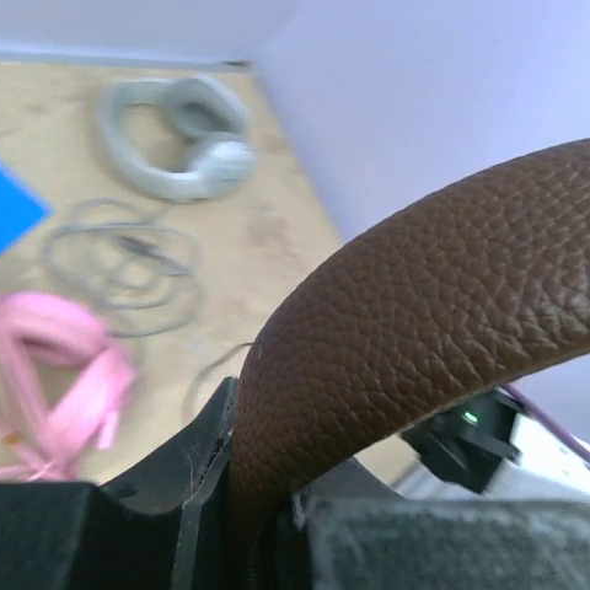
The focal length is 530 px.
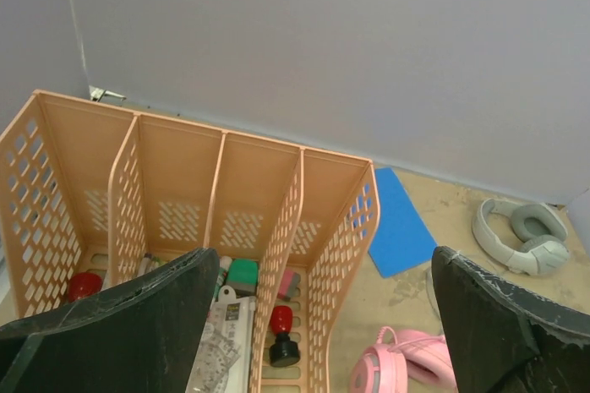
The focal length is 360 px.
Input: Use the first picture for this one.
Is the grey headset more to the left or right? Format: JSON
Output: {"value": "left"}
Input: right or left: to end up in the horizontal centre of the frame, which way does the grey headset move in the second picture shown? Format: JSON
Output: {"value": "left"}
